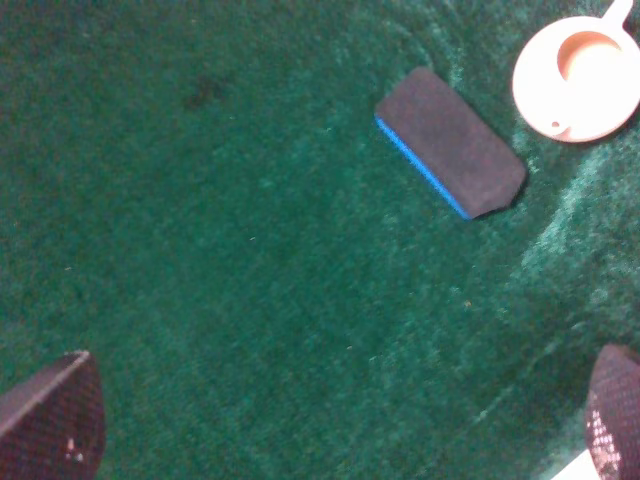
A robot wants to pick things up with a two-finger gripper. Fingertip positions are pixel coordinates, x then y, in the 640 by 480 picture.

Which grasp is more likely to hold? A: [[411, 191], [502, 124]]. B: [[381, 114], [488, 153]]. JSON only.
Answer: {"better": "A", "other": "too_narrow"}

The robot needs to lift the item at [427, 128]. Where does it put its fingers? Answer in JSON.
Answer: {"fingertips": [[409, 181], [486, 117]]}

